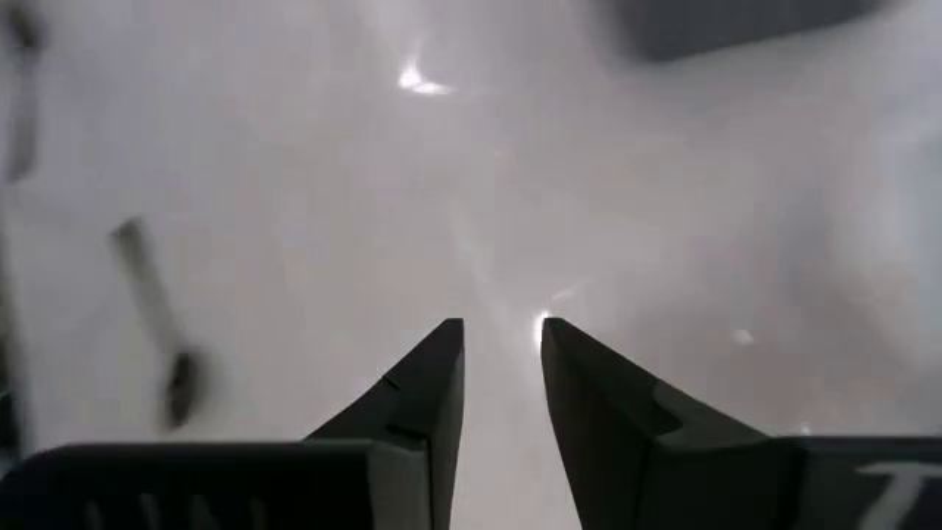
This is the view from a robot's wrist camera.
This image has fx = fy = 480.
1. Compute the lateral displacement of the black spoon @ (133, 243) from the center of the fingertips. (in centimeters) Use a full sentence.
Measured sideways from the fingers, the position of the black spoon @ (133, 243) is 26.5 centimetres to the left.
2. Range to the black spoon @ (133, 243)? (in centimeters) Tell me briefly.
The black spoon @ (133, 243) sits 35.9 centimetres from the camera.
